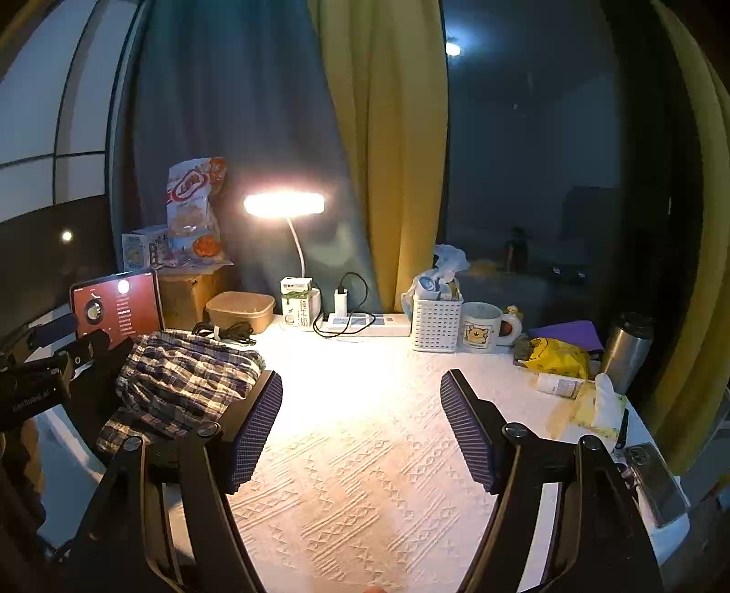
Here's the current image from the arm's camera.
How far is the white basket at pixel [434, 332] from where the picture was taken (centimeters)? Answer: That's 54.2 centimeters.
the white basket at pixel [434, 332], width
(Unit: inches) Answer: 3.7 inches
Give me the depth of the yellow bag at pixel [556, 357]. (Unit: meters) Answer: Depth: 0.413 meters.
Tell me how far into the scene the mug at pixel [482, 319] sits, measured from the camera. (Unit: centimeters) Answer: It's about 52.1 centimeters away.
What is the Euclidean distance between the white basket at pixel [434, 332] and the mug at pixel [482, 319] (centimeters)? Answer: I'd say 10.2 centimeters.
